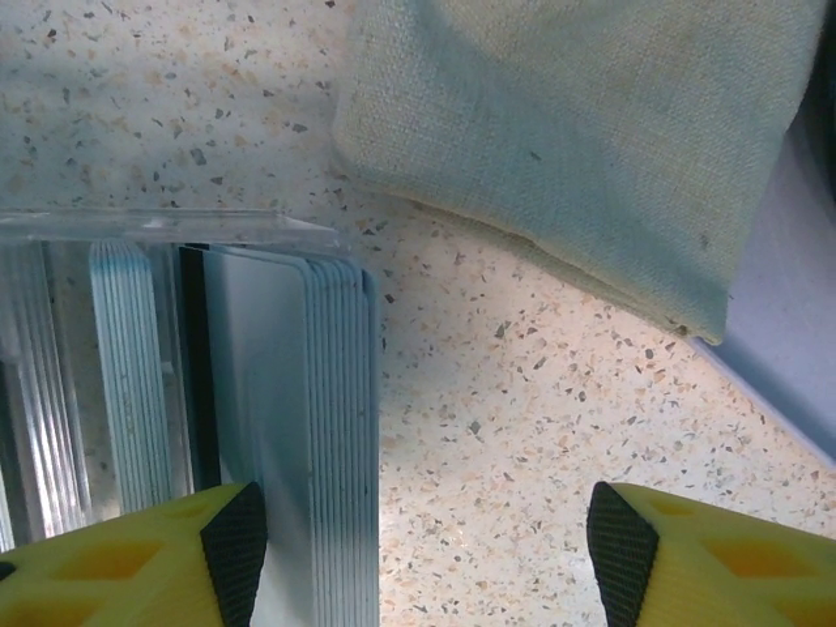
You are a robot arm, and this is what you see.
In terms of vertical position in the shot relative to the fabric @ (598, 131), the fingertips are further down.
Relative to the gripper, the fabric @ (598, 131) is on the right.
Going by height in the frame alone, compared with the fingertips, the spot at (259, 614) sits lower.
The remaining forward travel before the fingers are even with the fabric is 6.3 centimetres.
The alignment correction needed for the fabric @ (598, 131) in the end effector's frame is 4.2 centimetres to the right and 5.8 centimetres up.
